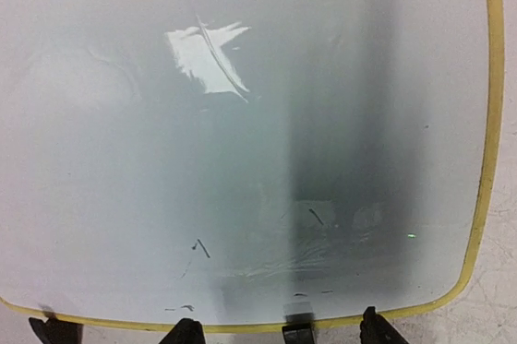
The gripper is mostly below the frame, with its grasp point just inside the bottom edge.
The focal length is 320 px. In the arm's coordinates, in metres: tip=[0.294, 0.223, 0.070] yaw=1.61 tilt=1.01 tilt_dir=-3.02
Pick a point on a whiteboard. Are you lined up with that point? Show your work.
Whiteboard: pixel (237, 143)
Going straight down, the gripper lands at: (297, 336)
Gap right in the picture ≈ -0.010 m
Gap up in the picture ≈ 0.054 m
Picture right, in the arm's axes = (cos(yaw), sin(yaw)) = (cos(1.61), sin(1.61)) = (-0.039, 0.999)
Picture up, in the arm's axes = (-sin(yaw), cos(yaw)) = (-0.999, -0.039)
Move = gap right · picture right + gap up · picture up = -0.010 · (-0.039, 0.999) + 0.054 · (-0.999, -0.039) = (-0.054, -0.012) m
New position = tip + move = (0.294, 0.223) + (-0.054, -0.012) = (0.240, 0.211) m
Length of the move = √((-0.054)² + (-0.012)²) = 0.055 m
Lined up (within 0.02 m)? 0.055 ≥ 0.02, so no
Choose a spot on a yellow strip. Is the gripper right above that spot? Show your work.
Yellow strip: pixel (496, 7)
Going straight down, the gripper lands at: (297, 336)
Gap right in the picture ≈ 0.074 m
Gap up in the picture ≈ 0.076 m
Picture right, in the arm's axes = (cos(yaw), sin(yaw)) = (cos(1.61), sin(1.61)) = (-0.039, 0.999)
Picture up, in the arm's axes = (-sin(yaw), cos(yaw)) = (-0.999, -0.039)
Move = gap right · picture right + gap up · picture up = 0.074 · (-0.039, 0.999) + 0.076 · (-0.999, -0.039) = (-0.079, 0.071) m
New position = tip + move = (0.294, 0.223) + (-0.079, 0.071) = (0.215, 0.294) m
Length of the move = √((-0.079)² + 0.071²) = 0.106 m
Lined up (within 0.02 m)? 0.106 ≥ 0.02, so no
